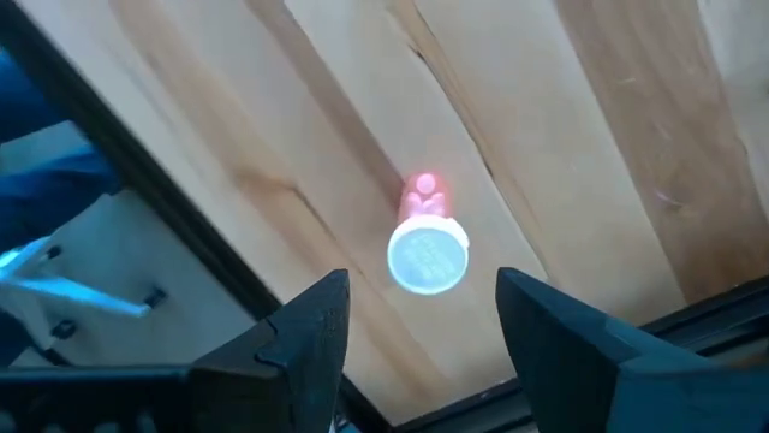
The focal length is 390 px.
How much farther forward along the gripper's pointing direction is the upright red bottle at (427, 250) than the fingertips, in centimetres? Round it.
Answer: 2 cm
